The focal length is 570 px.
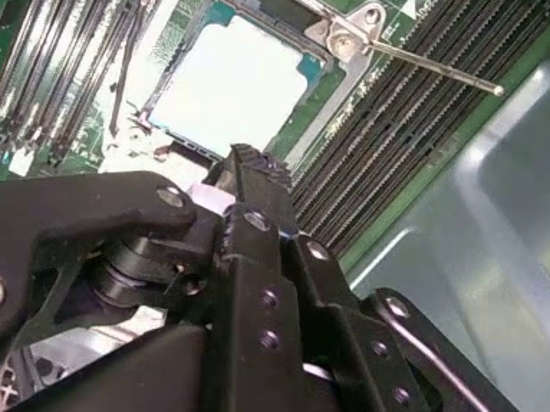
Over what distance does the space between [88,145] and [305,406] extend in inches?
6.94

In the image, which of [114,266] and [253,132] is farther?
[253,132]

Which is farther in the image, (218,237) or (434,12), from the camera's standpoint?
(434,12)

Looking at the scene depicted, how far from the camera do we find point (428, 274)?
22.1cm

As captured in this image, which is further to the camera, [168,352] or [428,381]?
[428,381]

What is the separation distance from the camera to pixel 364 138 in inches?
8.90

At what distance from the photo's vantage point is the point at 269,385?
0.073 m

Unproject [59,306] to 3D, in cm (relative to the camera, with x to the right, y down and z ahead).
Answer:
(-3.8, 1.8, 9.7)

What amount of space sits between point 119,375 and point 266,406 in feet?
0.061

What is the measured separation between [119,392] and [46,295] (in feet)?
0.106

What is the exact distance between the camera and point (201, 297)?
0.101 m

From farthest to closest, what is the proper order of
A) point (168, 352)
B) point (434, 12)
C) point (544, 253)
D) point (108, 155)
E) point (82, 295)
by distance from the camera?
point (108, 155), point (434, 12), point (544, 253), point (82, 295), point (168, 352)

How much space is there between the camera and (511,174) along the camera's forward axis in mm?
212

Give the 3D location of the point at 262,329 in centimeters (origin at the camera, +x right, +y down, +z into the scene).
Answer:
(-0.2, 1.8, 8.3)

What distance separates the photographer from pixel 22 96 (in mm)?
207

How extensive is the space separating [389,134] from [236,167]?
94 millimetres

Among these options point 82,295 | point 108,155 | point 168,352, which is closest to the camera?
point 168,352

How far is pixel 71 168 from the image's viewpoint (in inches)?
8.95

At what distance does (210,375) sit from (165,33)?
15.4cm

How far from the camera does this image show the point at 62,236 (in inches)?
3.31

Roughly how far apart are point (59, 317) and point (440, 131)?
17.1cm

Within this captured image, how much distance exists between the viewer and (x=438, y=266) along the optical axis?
0.219 m

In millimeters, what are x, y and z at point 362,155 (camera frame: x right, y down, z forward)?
(34, -20, 229)
